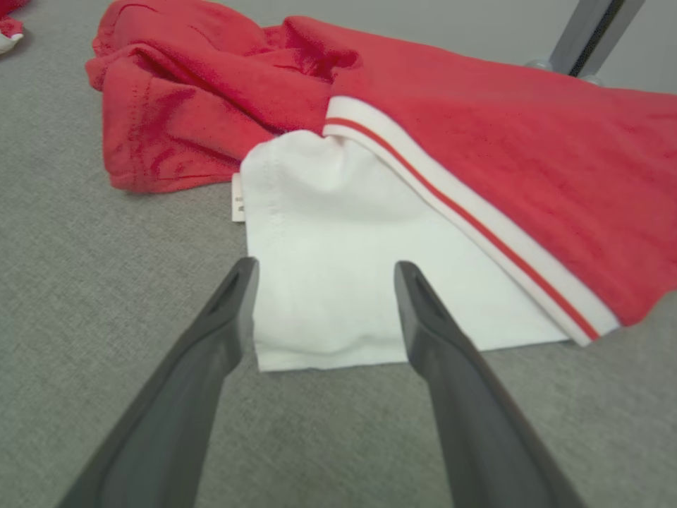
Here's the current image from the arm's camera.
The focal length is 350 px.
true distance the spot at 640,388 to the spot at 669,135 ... 13 centimeters
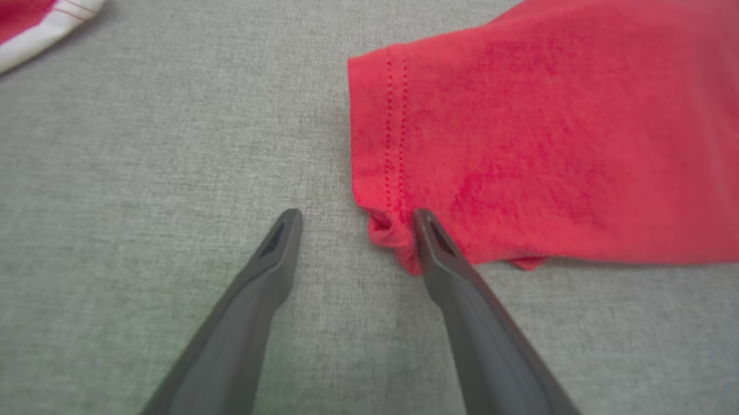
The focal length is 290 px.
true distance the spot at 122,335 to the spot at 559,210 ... 15 centimeters
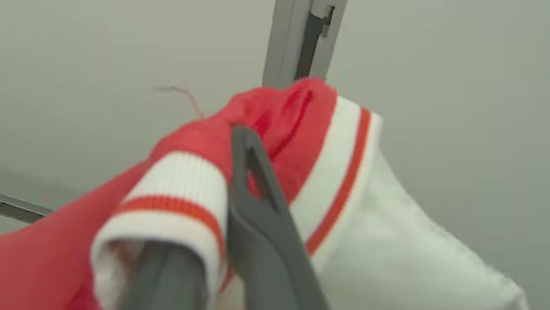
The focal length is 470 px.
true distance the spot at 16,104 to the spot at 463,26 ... 56 centimeters
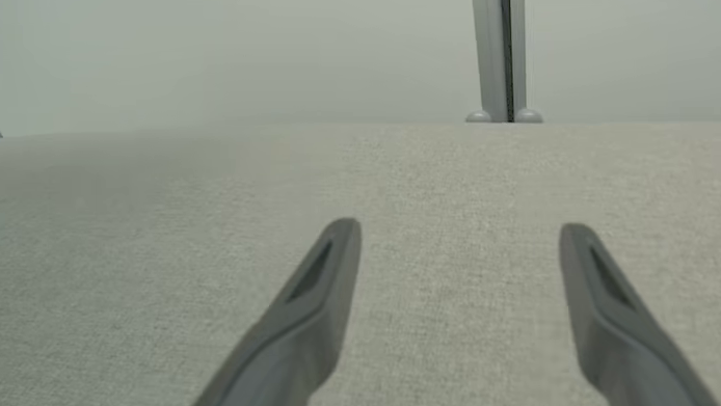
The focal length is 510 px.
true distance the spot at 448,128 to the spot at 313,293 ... 35 centimeters
